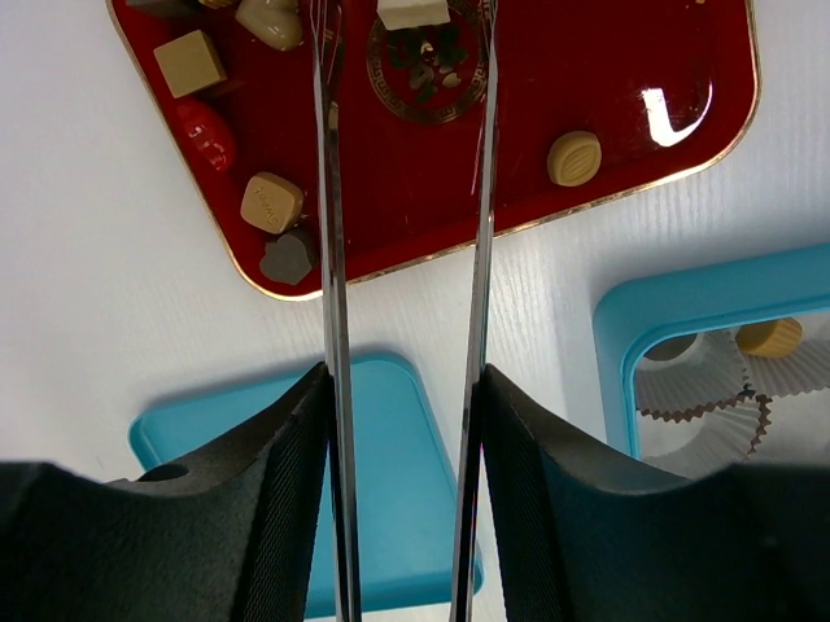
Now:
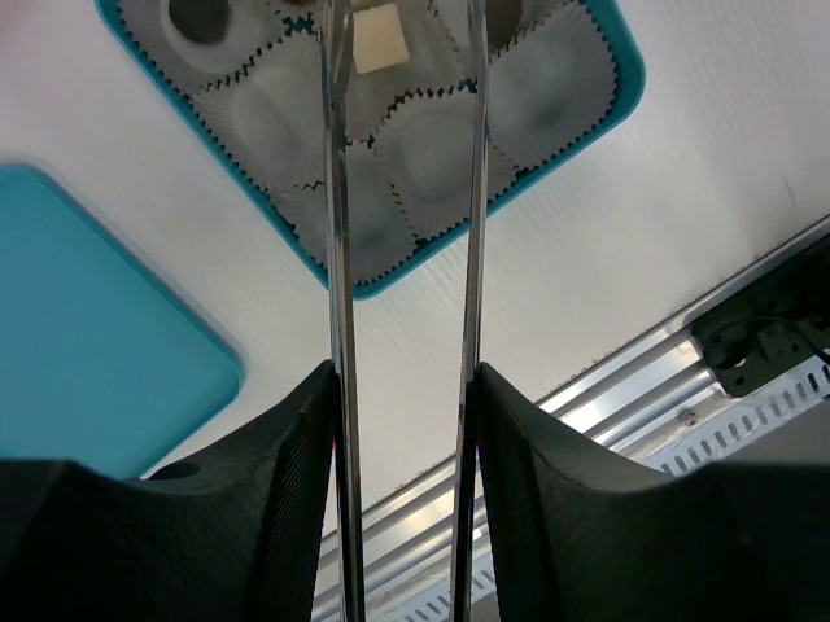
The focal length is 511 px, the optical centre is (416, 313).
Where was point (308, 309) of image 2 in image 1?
hidden
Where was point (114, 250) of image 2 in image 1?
[437, 451]
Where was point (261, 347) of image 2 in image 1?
hidden
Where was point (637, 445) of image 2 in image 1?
out of view
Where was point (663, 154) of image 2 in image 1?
out of view
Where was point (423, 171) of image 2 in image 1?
hidden
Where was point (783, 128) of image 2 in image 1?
out of view
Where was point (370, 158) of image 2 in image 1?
hidden
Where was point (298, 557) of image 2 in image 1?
on the gripper
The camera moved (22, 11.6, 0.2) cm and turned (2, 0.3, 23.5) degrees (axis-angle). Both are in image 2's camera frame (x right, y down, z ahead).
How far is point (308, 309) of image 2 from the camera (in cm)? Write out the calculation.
Match in image 1: hidden, so can't triangulate
Depth ≈ 31.9 cm
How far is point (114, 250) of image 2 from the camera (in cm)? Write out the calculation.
Match in image 1: (437, 451)
Lens distortion: small
With the camera's turn undone = (437, 451) rotated by (-2, -0.3, -23.5) degrees = (492, 450)
Shift in x = 492 − 114 = 378 px
Pixels from centre = 492 − 416 = 76 px
Depth = (focal length × move right − pixels from centre × move ahead) ÷ shift = (511 × 22 − 76 × 0.2) ÷ 378 = (11242 − 15.2) ÷ 378 = 11226.8 ÷ 378 = 29.7 cm
